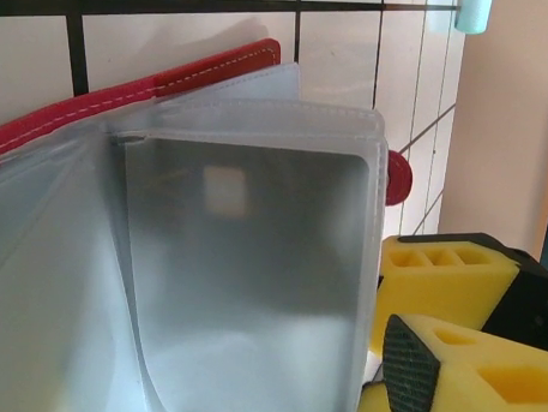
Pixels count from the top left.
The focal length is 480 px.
Q1. Along the approach direction, how far is the greyish card near (242,280) past the fingertips?
A1. ~0.9 cm.

Q2. What's the left-right separation from the fingertips to the greyish card near (242,280)?
A2. Left: 0.1 cm.

